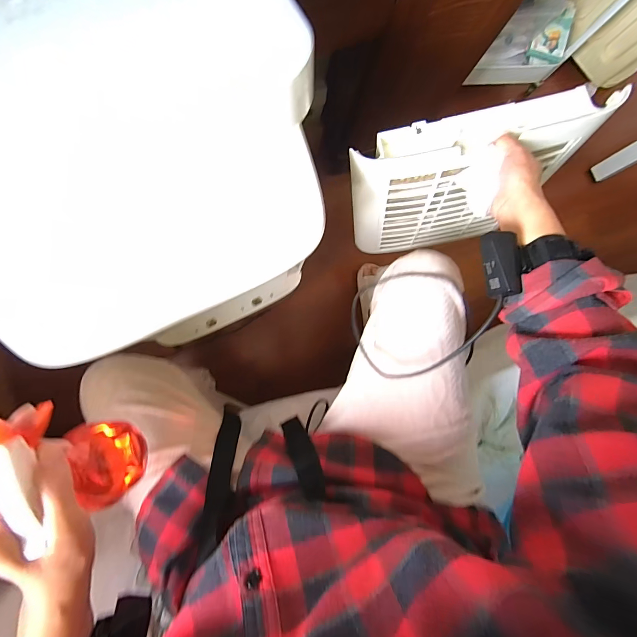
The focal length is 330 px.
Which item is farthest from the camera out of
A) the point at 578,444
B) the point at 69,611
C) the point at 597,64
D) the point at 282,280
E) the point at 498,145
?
the point at 597,64

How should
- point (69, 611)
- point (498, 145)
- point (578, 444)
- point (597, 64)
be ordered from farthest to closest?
point (597, 64) > point (498, 145) > point (69, 611) > point (578, 444)

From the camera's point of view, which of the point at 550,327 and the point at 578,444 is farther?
the point at 550,327

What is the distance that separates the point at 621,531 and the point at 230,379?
1.078 metres

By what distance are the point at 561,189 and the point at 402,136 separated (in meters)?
1.055

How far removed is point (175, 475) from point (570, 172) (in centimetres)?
147.9

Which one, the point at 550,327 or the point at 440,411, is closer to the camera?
the point at 550,327

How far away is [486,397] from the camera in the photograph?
20.56 inches

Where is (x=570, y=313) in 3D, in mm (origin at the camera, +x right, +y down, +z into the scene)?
(233, -6, 312)

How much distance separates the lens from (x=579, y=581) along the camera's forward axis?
171mm

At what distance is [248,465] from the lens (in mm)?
422

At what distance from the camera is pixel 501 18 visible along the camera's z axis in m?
0.566

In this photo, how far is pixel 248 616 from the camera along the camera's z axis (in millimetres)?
260

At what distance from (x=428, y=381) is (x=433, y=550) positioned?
0.249 meters

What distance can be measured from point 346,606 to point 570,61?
4.861 feet

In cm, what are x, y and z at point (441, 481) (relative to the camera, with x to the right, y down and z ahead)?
(14.7, 19.3, 41.3)

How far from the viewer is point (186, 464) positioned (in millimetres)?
445

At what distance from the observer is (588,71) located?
1089 millimetres

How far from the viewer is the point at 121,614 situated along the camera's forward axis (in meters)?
0.307

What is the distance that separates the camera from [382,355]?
47.3 cm

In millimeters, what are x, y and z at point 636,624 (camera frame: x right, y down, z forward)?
(131, 125, 146)

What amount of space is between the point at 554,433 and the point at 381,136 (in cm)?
39.4

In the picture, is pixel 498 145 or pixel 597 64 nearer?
pixel 498 145
